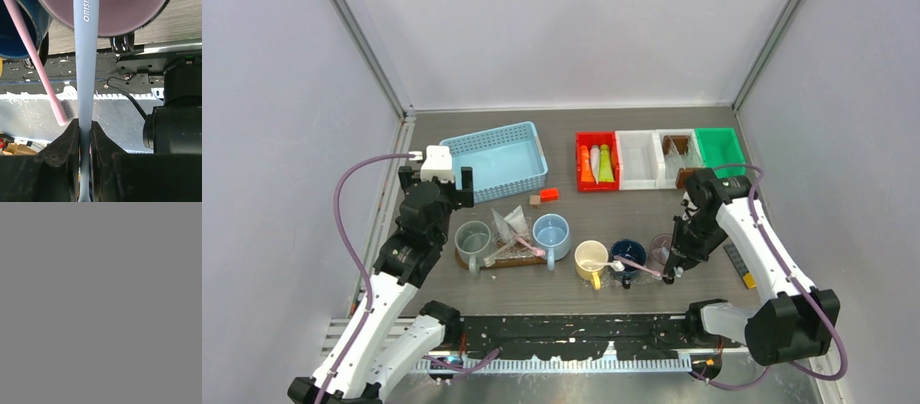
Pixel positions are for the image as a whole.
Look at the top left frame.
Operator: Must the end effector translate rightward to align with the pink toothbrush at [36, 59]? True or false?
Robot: false
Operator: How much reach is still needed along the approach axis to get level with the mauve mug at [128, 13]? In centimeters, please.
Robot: 4.7 cm
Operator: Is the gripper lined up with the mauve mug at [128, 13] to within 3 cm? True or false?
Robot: false
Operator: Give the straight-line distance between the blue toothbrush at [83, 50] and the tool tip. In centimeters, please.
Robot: 7.9 cm
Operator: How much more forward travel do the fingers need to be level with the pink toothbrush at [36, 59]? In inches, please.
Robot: 2.0 in
